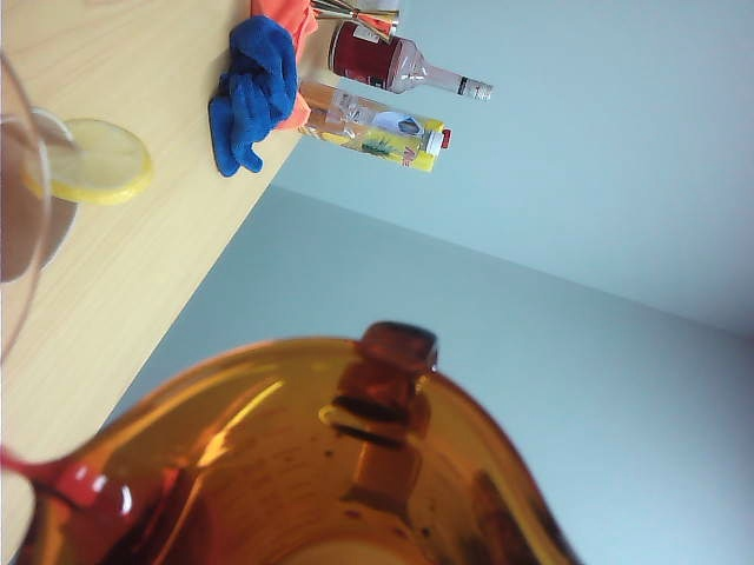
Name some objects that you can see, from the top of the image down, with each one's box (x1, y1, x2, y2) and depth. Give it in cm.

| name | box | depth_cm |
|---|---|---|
| blue cloth | [209, 16, 298, 177] | 55.8 |
| clear drinking glass | [0, 53, 51, 359] | 24.8 |
| lemon slice | [47, 119, 153, 205] | 24.5 |
| amber glass pitcher | [4, 323, 578, 565] | 8.6 |

